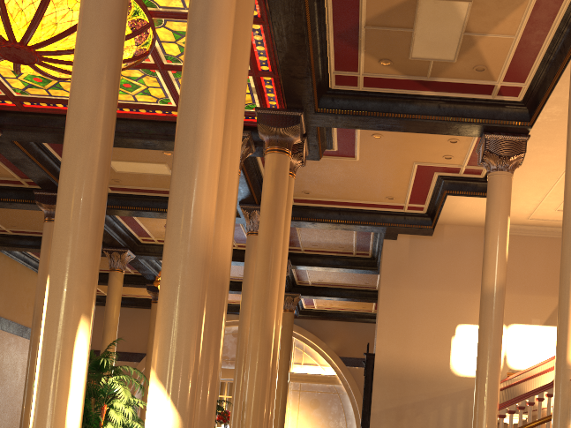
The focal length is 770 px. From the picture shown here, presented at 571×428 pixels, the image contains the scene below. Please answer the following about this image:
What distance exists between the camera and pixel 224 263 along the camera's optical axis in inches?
260

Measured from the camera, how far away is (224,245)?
6.64 m

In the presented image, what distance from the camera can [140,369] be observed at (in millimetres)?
27276

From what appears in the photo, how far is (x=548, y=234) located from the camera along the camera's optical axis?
16.2 metres

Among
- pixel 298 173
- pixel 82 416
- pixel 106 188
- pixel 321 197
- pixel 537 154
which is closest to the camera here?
pixel 82 416

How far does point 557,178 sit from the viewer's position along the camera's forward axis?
13.6 meters

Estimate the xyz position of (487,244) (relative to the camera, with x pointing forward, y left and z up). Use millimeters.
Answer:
(10811, -2853, -400)

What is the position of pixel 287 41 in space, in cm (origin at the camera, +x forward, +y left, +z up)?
(939, -1, 191)

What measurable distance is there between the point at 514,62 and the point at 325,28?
7.83 feet

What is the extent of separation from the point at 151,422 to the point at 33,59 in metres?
5.73

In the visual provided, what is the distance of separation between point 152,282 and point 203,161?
58.8 ft

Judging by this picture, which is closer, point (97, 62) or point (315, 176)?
point (97, 62)

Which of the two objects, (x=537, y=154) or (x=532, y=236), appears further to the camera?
(x=532, y=236)

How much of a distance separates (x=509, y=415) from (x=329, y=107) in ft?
16.3

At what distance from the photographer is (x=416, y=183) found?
14.2 m

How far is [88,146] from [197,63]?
1.00 metres

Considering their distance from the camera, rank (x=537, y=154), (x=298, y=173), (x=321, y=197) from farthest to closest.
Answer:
(x=321, y=197) > (x=298, y=173) > (x=537, y=154)

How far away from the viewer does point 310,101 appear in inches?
424

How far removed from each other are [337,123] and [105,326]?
10110mm

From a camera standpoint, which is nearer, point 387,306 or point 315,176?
point 315,176

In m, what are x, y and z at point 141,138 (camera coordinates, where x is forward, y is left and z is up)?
(12.66, 2.22, 1.11)

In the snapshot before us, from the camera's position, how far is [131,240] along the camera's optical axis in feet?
64.4

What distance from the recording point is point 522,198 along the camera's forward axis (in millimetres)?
14729
